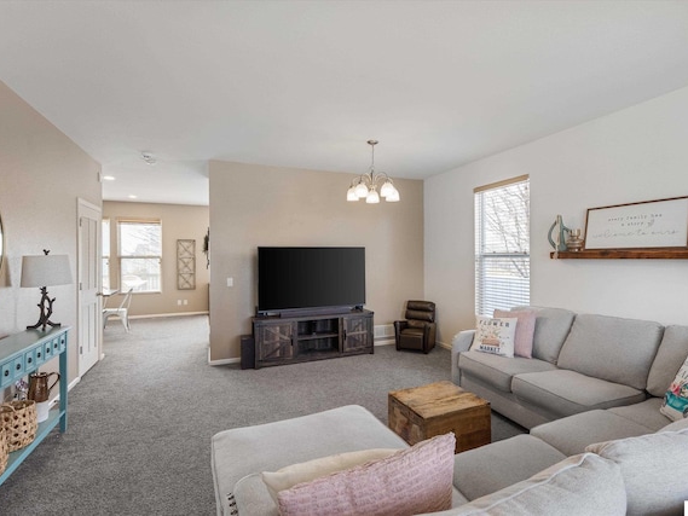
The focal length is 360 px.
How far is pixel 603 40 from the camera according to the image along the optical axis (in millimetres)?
2079

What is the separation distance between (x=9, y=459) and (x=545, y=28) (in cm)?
403

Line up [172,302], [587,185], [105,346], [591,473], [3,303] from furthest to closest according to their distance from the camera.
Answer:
[172,302], [105,346], [587,185], [3,303], [591,473]

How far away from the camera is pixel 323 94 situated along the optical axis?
2837 millimetres

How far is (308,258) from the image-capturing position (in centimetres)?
498

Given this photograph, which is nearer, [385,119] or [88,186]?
[385,119]

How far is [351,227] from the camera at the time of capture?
5.53 metres

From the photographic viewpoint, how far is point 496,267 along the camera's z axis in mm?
4473

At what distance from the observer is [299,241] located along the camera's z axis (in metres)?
5.25

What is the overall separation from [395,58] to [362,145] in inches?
71.1

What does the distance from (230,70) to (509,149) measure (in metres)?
3.22

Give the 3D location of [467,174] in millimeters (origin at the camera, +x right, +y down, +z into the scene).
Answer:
(1706, -1150, 4895)

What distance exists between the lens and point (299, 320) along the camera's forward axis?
479 centimetres

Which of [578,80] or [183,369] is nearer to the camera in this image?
[578,80]

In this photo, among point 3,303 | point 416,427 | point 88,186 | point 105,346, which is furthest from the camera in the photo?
point 105,346

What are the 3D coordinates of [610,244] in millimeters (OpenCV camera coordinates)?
(2370, -118, 3116)

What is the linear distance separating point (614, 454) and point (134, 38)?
292 centimetres

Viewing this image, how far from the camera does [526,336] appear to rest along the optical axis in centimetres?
323

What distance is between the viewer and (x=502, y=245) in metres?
4.39

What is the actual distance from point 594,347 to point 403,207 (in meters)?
3.58

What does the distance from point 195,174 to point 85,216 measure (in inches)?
66.9

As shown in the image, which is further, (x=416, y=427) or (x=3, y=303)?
(x=3, y=303)

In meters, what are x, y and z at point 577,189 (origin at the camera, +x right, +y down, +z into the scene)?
(2.29, -0.67, 3.44)
